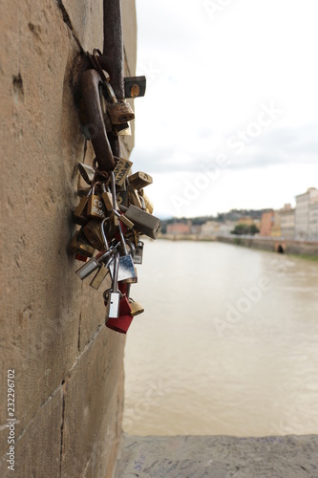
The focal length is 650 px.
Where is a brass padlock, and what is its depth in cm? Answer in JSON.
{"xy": [95, 205], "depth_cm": 83.1}
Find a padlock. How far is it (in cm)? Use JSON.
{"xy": [113, 293], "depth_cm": 80.6}
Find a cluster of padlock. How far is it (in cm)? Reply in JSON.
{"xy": [114, 219], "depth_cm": 83.7}
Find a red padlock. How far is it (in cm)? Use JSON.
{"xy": [122, 317], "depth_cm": 84.2}
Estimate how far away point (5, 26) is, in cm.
64.2
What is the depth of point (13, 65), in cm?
66.2
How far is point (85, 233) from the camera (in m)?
0.84
